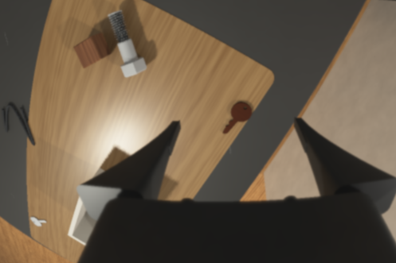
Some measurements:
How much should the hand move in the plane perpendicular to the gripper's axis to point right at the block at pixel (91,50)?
Left 14.8 centimetres, up 2.8 centimetres
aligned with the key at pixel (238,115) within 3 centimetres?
Nope
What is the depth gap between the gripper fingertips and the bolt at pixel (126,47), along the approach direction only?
Approximately 10.6 centimetres
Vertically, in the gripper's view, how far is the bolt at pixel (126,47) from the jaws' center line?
Up 2.8 centimetres
